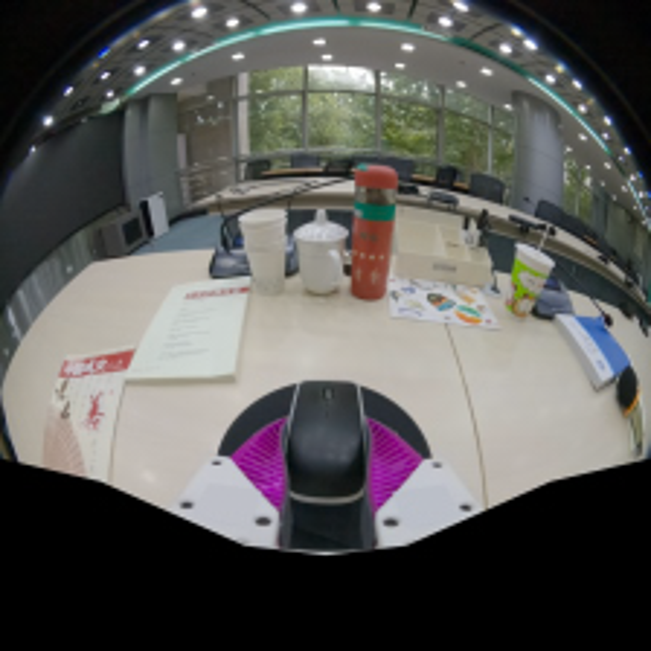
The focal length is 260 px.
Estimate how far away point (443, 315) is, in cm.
40.3
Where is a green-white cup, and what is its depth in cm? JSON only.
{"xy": [530, 280], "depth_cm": 33.7}
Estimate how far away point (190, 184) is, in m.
4.26
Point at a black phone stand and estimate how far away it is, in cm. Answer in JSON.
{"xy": [231, 257], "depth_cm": 52.2}
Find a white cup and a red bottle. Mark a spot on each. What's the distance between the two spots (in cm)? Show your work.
White cup: pixel (318, 251), depth ≈ 38.5 cm
Red bottle: pixel (376, 233), depth ≈ 36.5 cm
Offset across the image ≈ 9.2 cm
Depth offset = 38.5 - 36.5 = 2.0 cm
Total distance = √(offset across the image² + depth offset²) = √(9.2² + 2.0²) = 9.4 cm
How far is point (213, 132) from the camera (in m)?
3.58
